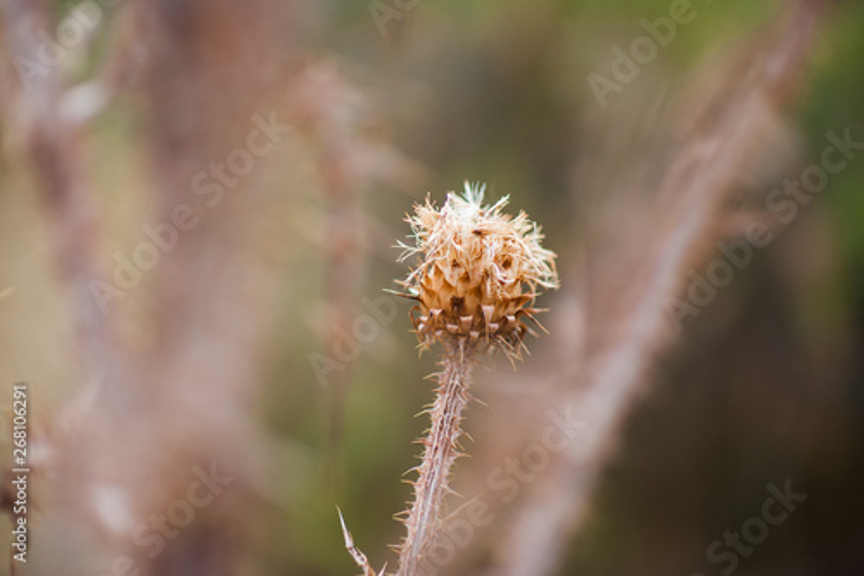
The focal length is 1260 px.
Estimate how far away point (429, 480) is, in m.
0.19
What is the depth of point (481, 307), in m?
0.18
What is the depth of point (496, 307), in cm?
18.4
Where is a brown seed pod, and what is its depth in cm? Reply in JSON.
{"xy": [476, 272], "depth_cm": 18.4}
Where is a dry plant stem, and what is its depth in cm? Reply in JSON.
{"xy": [438, 455], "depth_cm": 18.7}
